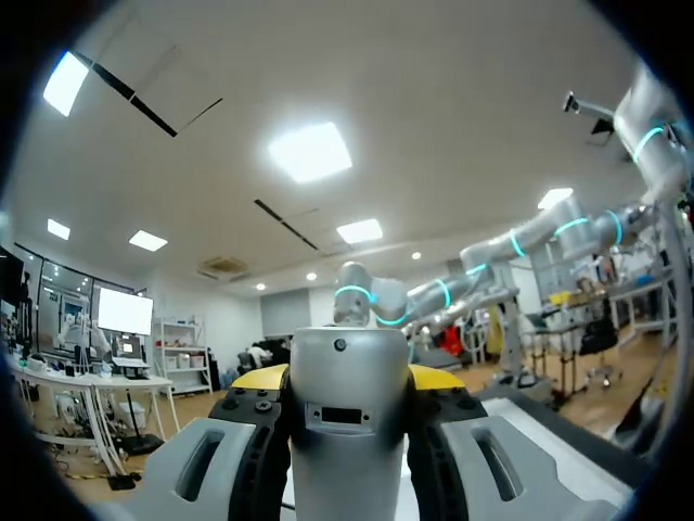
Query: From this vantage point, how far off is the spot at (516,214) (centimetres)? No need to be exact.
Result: 337 centimetres
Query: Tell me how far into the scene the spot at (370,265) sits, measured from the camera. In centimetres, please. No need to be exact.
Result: 480 centimetres
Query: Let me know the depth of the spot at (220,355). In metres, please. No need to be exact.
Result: 4.30 metres
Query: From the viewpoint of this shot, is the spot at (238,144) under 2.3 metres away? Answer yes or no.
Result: Yes
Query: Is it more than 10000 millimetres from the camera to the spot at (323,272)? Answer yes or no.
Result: No
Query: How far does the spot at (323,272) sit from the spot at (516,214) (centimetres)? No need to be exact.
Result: 411 centimetres
